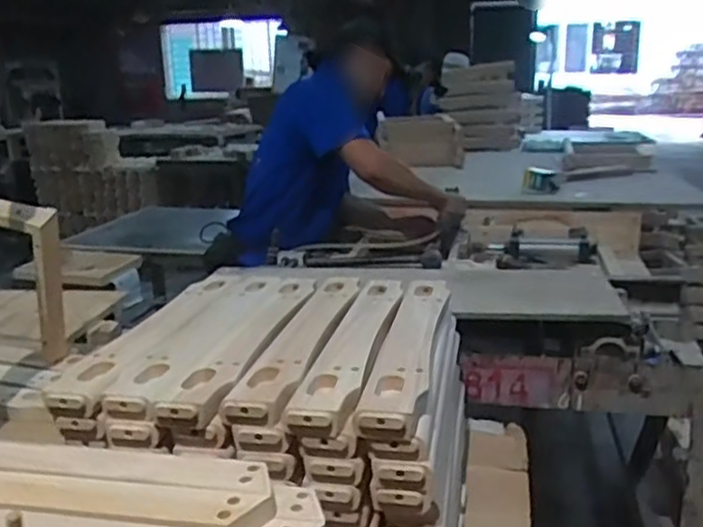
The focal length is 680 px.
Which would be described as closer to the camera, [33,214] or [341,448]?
[341,448]

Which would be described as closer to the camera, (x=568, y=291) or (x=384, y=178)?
(x=568, y=291)

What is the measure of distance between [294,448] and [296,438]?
0.056 feet

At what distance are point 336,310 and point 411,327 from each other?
16.2cm

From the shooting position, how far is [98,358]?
0.902 m

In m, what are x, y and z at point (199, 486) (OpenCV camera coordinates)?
(-0.119, 0.175, 0.533)

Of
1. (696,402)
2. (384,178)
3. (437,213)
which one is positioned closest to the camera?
(696,402)

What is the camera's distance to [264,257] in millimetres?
1913

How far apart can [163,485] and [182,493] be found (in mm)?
23

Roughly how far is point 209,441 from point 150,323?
0.291 m

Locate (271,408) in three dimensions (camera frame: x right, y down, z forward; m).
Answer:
(-0.087, 0.159, 0.747)

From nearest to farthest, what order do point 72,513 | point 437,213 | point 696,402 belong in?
point 72,513, point 696,402, point 437,213

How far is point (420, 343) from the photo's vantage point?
2.991 ft

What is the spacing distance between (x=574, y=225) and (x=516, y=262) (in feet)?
1.047

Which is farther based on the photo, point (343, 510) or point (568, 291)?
point (568, 291)

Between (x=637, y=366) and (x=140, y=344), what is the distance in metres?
0.893

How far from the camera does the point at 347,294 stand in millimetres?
1145

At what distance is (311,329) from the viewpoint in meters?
0.964

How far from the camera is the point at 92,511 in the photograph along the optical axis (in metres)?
0.511

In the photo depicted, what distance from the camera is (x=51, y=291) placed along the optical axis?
134.2 centimetres

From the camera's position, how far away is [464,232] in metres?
2.199

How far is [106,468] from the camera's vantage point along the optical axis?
22.22 inches

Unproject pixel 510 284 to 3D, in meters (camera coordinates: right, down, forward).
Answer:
(0.347, 0.046, 1.485)
